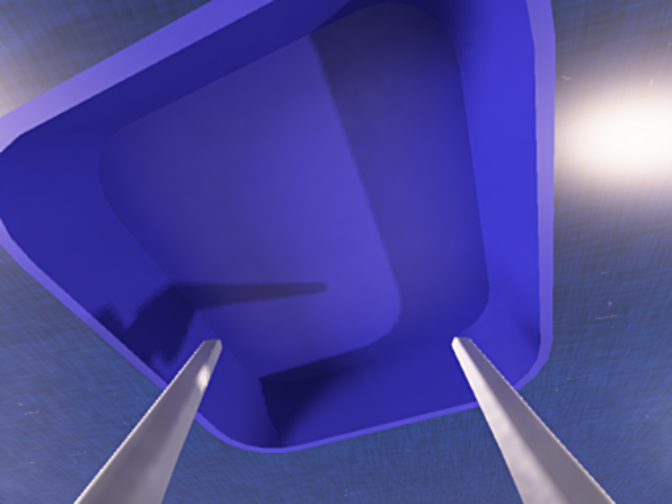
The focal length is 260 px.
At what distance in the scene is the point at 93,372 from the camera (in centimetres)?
20.3

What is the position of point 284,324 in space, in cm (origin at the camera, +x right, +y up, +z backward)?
(-3.6, -5.0, -18.2)

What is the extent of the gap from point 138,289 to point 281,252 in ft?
0.25

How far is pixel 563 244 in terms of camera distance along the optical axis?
0.16 m

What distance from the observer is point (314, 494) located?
0.31m

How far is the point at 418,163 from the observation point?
13.3cm

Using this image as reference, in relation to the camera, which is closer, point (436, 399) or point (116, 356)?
point (436, 399)

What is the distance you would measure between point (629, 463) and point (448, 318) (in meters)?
0.34

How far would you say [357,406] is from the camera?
17.6cm

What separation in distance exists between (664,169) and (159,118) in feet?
0.85

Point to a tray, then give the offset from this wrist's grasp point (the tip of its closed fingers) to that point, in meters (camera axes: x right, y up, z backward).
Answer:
(303, 206), offset (-0.019, 0.067, -0.018)

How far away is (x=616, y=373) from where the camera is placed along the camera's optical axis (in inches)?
8.77

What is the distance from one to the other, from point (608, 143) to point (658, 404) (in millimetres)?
280

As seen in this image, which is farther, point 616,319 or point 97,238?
point 616,319

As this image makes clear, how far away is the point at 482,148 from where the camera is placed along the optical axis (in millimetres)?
120

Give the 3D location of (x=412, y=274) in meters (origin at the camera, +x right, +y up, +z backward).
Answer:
(0.048, -0.014, -0.166)

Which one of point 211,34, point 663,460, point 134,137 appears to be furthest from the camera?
point 663,460

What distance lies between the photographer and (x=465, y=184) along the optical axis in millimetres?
139
